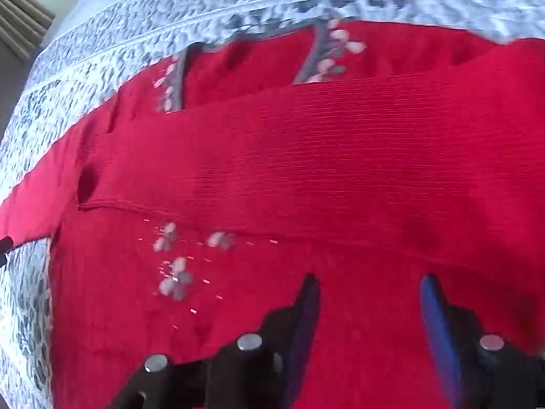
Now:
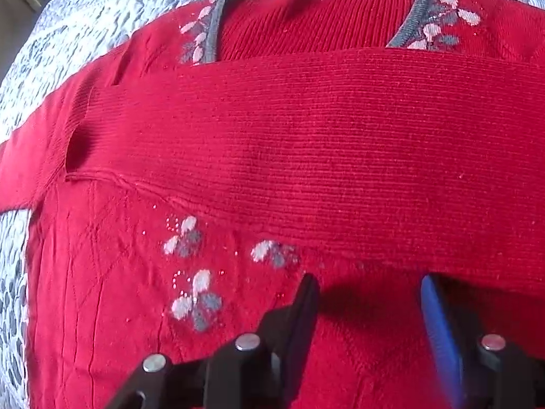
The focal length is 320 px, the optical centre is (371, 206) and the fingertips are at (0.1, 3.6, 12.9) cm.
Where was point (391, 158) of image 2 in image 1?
[296, 166]
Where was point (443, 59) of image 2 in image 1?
[330, 86]
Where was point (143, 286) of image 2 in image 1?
[140, 275]
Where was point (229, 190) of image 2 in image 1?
[194, 200]
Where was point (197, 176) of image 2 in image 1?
[172, 193]
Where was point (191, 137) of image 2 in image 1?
[165, 164]
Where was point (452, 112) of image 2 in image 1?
[335, 126]
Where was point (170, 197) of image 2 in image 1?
[155, 211]
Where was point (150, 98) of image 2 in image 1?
[137, 140]
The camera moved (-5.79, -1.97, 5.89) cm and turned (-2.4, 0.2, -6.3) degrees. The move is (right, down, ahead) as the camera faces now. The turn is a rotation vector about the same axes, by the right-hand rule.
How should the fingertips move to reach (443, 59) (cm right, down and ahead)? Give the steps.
Same point in image 1: (330, 86)
Lens distortion: too large to triangulate
Depth by eye ≈ 14.7 cm
Right of the camera ≈ 3.7 cm
Down from the camera ≈ -7.5 cm
Offset = (right, down, depth) - fingertips = (3.7, -7.5, 14.7) - (0.1, 3.6, 12.9) = (3.6, -11.1, 1.8) cm
Between the fingers? no
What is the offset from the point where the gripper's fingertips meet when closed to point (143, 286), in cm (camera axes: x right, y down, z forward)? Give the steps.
Same point in image 1: (140, 275)
Lens distortion: too large to triangulate
Depth by eye ≈ 14.2 cm
Right of the camera ≈ -12.7 cm
Down from the camera ≈ 4.5 cm
Offset = (right, down, depth) - fingertips = (-12.7, 4.5, 14.2) - (0.1, 3.6, 12.9) = (-12.8, 0.9, 1.3) cm
Between the fingers? no
